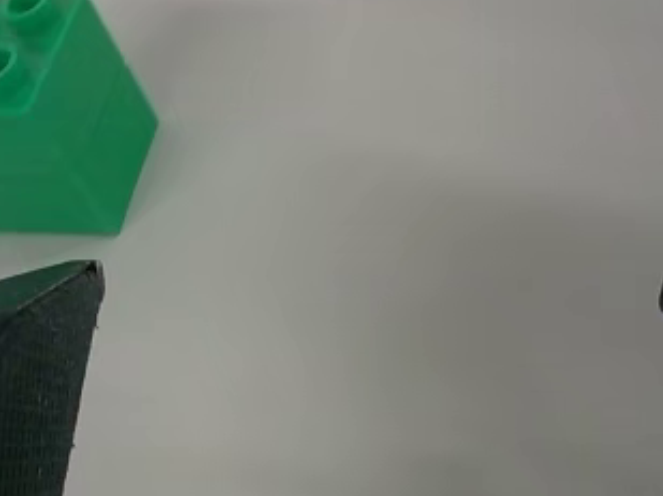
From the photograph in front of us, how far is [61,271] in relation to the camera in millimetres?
96

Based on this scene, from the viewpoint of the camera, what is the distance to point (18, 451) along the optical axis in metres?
0.07

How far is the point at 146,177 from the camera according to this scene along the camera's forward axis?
0.655 feet

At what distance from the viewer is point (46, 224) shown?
187 mm
